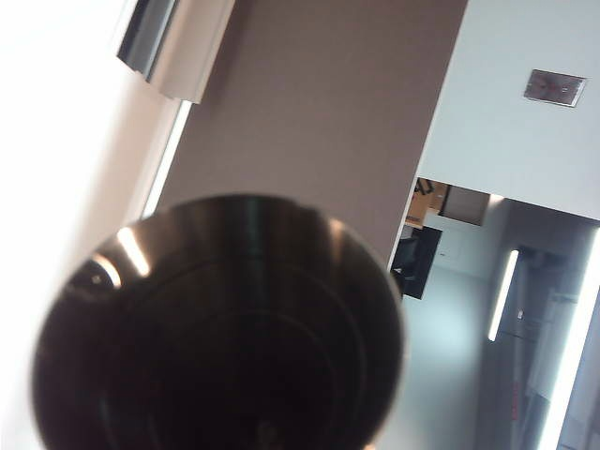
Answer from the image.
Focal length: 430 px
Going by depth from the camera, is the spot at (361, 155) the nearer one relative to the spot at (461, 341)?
yes
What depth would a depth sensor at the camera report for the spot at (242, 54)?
58.2cm
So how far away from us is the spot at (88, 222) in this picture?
50.6cm
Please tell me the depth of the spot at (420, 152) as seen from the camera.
51.7cm
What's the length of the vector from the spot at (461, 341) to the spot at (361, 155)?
316.7cm
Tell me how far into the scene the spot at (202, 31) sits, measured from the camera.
56.1cm
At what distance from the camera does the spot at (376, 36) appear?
54.5cm
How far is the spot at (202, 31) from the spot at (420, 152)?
32.3cm
